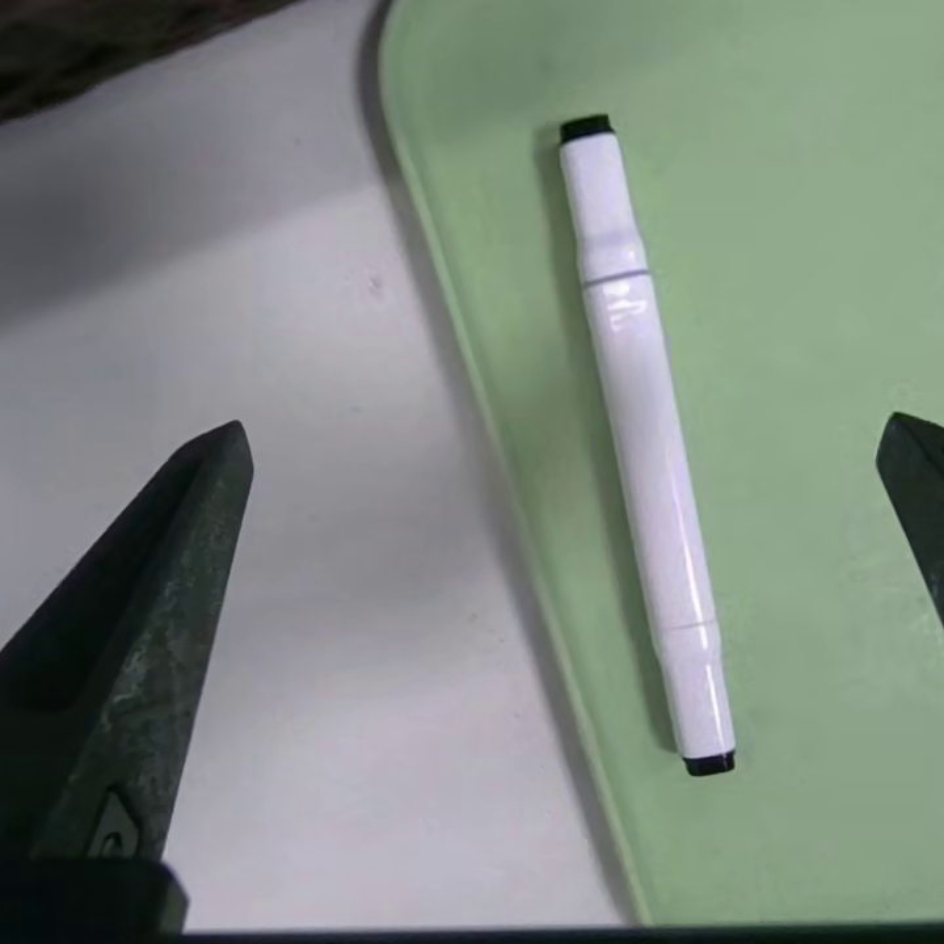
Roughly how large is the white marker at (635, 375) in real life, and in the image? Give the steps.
True span ~ 15.3 cm
Opposite edges: (584, 119), (715, 773)
Span in the image = sqrt((715 - 584)**2 + (773 - 119)**2) = 667 px
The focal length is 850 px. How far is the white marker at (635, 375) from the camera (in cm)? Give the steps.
Depth = focal length * true span / span in the image = 850 * 15.3 / 667 = 19.5 cm
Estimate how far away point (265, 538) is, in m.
0.214
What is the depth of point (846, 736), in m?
0.209
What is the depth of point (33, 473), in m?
0.216
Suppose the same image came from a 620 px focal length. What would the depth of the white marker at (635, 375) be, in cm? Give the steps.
Depth = focal length * true span / span in the image = 620 * 15.3 / 667 = 14.2 cm
